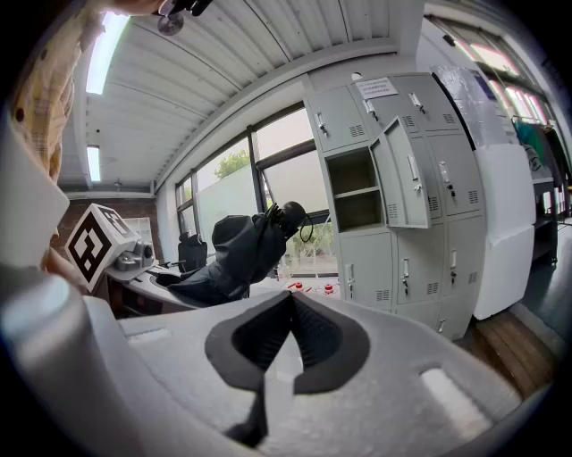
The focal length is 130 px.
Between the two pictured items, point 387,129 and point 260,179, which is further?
point 260,179

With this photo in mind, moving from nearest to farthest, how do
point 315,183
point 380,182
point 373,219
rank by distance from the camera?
point 380,182, point 373,219, point 315,183

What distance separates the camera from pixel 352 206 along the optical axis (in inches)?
39.48

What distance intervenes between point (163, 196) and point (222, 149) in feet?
7.870

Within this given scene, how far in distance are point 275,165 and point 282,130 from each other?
1.726 feet

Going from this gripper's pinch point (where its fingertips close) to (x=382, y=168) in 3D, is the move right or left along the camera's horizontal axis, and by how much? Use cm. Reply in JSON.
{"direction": "right", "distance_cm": 46.2}

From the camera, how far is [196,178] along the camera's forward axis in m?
2.609

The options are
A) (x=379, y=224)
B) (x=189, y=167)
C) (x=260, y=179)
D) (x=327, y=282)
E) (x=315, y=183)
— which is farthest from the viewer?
(x=189, y=167)

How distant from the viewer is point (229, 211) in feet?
7.014

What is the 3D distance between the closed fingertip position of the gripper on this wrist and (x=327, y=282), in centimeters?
138.7

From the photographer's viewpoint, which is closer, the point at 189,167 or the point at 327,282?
the point at 327,282

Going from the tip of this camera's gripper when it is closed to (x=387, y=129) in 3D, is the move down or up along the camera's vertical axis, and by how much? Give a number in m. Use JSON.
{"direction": "up", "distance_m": 0.455}

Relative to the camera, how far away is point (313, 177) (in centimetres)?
149.6

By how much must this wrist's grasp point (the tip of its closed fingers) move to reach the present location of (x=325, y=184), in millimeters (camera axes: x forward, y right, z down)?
(598, 215, -279)

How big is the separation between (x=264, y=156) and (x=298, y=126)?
63.5 centimetres

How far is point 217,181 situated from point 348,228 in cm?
232.9

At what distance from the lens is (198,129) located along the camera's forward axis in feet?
5.732

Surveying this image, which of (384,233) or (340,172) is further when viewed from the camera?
(340,172)

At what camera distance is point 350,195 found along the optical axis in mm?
698

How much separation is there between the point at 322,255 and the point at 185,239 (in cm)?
233.1

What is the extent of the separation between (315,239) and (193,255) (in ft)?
6.151

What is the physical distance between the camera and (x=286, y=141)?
1634 mm

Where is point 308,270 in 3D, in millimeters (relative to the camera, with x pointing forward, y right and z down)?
(1623, 266, 564)

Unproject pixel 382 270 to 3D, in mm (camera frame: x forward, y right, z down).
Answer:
(605, 501, 238)

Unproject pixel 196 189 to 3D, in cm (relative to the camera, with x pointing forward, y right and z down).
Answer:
(259.7, -200.6, -79.4)

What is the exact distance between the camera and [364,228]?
0.719 meters

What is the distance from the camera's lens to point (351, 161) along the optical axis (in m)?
0.779
